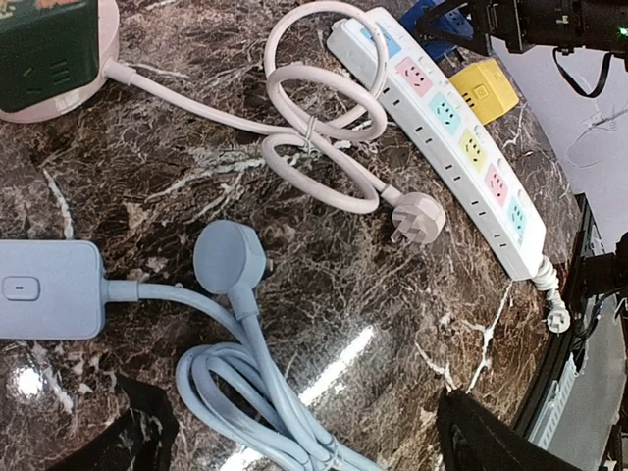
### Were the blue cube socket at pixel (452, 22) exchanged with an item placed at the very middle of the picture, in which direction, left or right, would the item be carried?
Right

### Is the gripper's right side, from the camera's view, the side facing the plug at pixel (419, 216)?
Yes

